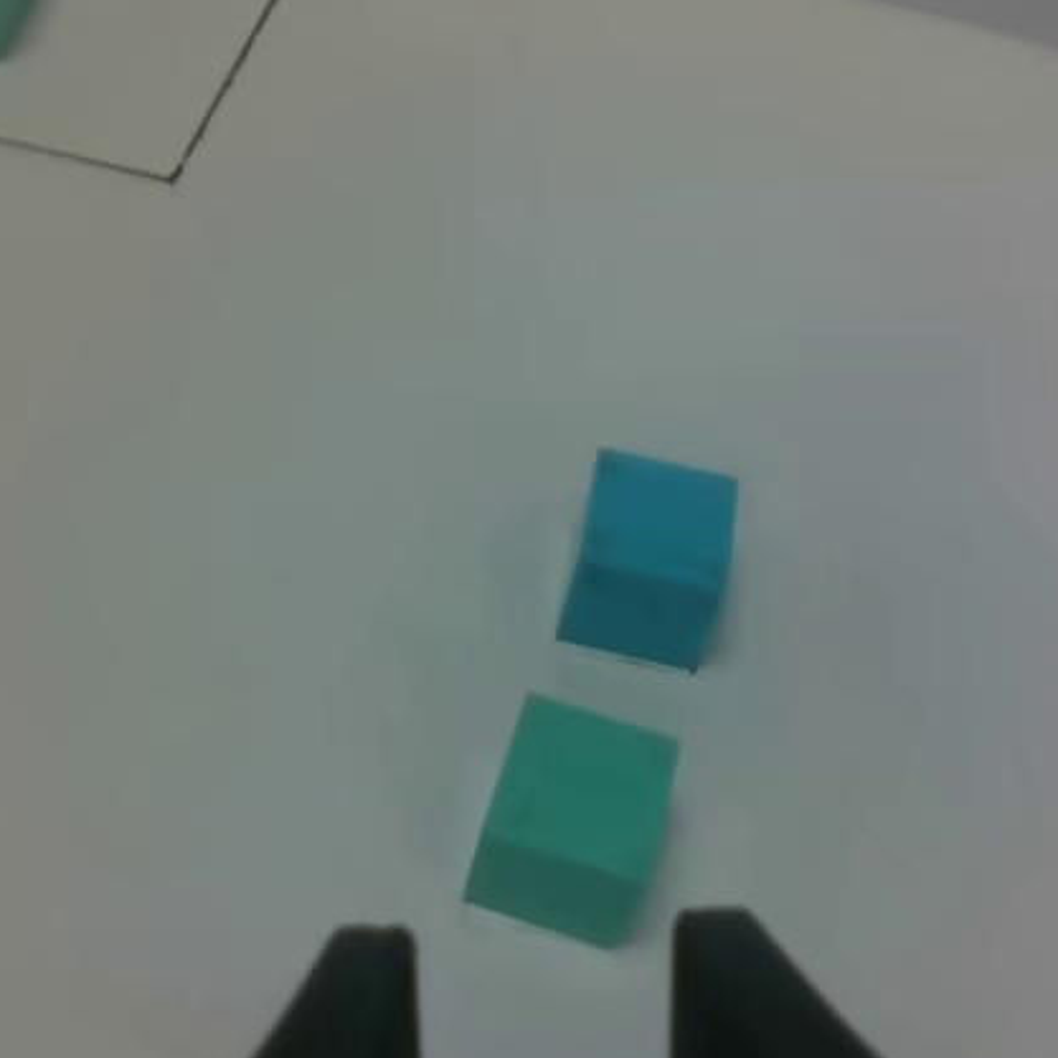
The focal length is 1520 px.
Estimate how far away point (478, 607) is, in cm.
43.8
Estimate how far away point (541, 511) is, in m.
0.463
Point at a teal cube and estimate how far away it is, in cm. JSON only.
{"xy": [572, 833], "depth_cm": 35.5}
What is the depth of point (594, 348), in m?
0.510
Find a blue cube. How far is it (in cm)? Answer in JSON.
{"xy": [658, 541], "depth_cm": 40.9}
